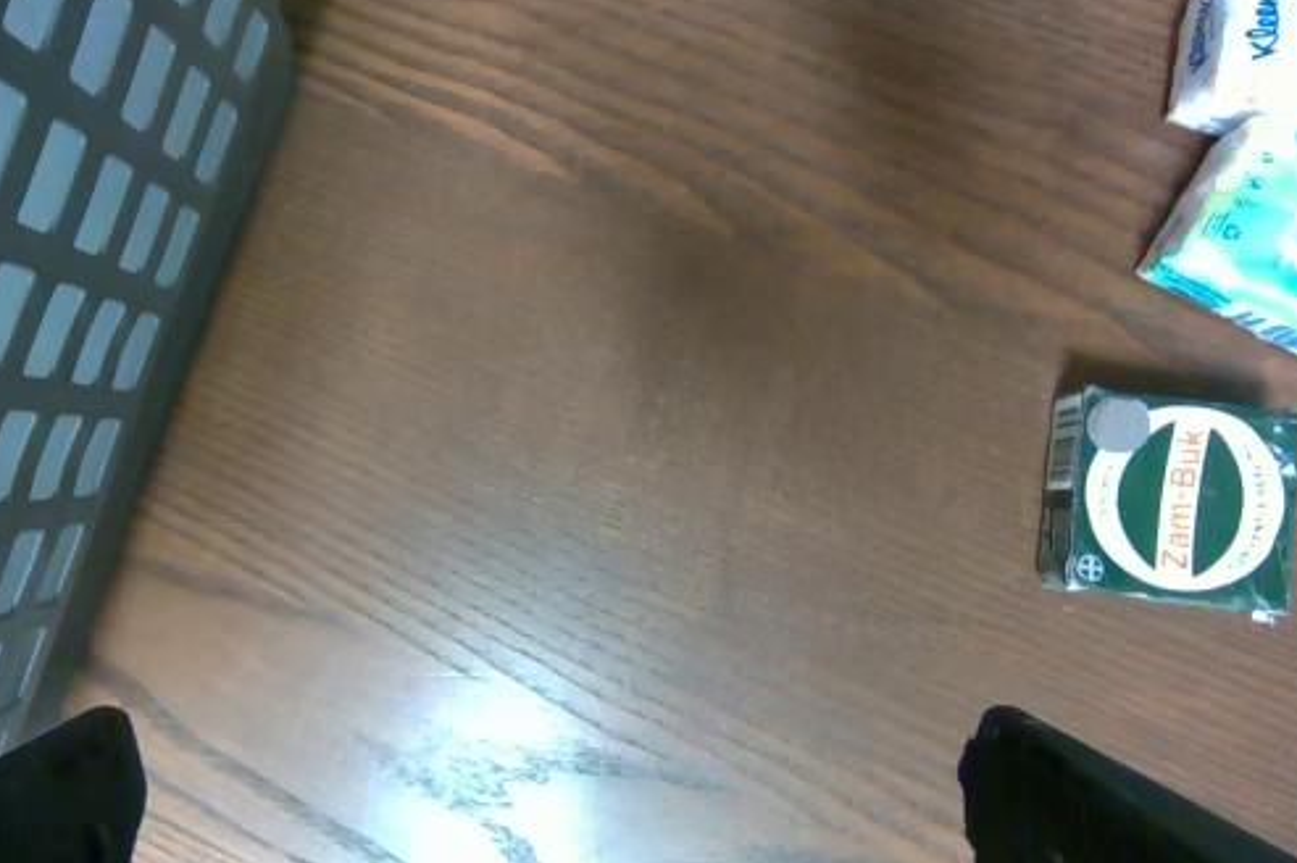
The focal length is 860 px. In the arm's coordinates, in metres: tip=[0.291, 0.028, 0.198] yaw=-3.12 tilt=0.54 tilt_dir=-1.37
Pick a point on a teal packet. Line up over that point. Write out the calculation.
Teal packet: at (1264, 248)
Going straight down, the gripper lands at: (601, 599)
Error right in the image ≈ 0.199 m
Error up in the image ≈ 0.111 m
Image right, in the arm's axes = (cos(yaw), sin(yaw)) = (cos(-3.12), sin(-3.12)) = (-1.000, -0.022)
Image up, in the arm's axes = (-sin(yaw), cos(yaw)) = (0.022, -1.000)
Move = error right × image right + error up × image up = 0.199 × (-1.000, -0.022) + 0.111 × (0.022, -1.000) = (-0.197, -0.115) m
Goal = tip + move = (0.291, 0.028) + (-0.197, -0.115) = (0.094, -0.087) m
Distance to move = √((-0.197)² + (-0.115)²) = 0.228 m
Lined up before moving (within 0.02 m)? 0.228 ≥ 0.02, so no
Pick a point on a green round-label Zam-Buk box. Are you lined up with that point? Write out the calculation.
Green round-label Zam-Buk box: at (1172, 469)
Going straight down, the gripper lands at: (601, 599)
Error right in the image ≈ 0.174 m
Error up in the image ≈ 0.045 m
Image right, in the arm's axes = (cos(yaw), sin(yaw)) = (cos(-3.12), sin(-3.12)) = (-1.000, -0.022)
Image up, in the arm's axes = (-sin(yaw), cos(yaw)) = (0.022, -1.000)
Move = error right × image right + error up × image up = 0.174 × (-1.000, -0.022) + 0.045 × (0.022, -1.000) = (-0.173, -0.049) m
Goal = tip + move = (0.291, 0.028) + (-0.173, -0.049) = (0.118, -0.021) m
Distance to move = √((-0.173)² + (-0.049)²) = 0.180 m
Lined up (within 0.02 m)? 0.180 ≥ 0.02, so no
